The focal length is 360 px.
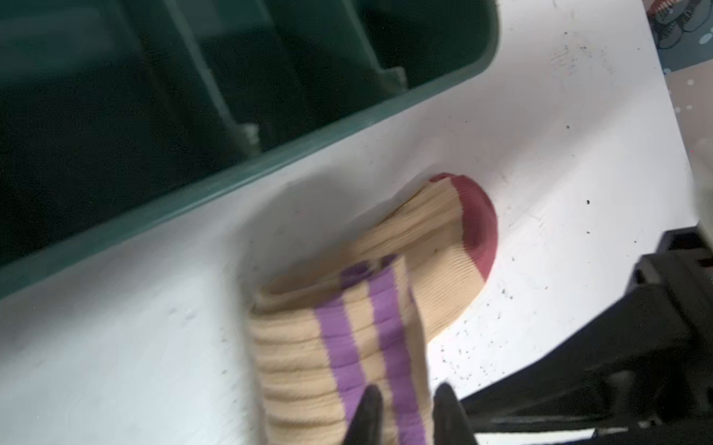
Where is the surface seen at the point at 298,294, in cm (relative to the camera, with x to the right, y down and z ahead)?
(-2.1, 2.6, 14.9)

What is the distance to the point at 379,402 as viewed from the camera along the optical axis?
0.297 ft

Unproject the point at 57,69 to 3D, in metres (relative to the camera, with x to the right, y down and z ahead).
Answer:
(-0.110, -0.055, 0.150)

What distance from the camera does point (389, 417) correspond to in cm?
14.9

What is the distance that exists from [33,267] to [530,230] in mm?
285

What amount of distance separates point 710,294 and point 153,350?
20.3 cm

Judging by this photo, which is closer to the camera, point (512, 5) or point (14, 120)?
point (14, 120)

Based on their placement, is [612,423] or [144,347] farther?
[144,347]

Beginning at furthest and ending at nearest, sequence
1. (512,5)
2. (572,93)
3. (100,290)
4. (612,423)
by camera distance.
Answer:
(572,93) > (512,5) > (100,290) > (612,423)

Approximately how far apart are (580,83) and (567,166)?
0.293ft

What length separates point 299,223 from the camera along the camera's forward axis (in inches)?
7.53

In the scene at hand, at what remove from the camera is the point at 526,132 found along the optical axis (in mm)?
284

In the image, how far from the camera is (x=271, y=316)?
15.0cm

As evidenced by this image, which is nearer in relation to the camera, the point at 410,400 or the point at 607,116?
the point at 410,400

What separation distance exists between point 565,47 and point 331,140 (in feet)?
1.078

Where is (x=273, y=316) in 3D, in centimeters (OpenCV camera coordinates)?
(-3.1, 3.3, 14.9)

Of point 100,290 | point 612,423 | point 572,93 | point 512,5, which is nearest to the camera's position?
point 612,423

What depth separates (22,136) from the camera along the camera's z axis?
0.479ft

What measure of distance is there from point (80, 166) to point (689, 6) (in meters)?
0.672

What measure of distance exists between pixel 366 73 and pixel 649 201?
1.388 ft

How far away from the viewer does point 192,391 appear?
16.9 cm

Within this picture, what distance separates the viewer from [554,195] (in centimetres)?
29.8

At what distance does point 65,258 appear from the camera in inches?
3.26
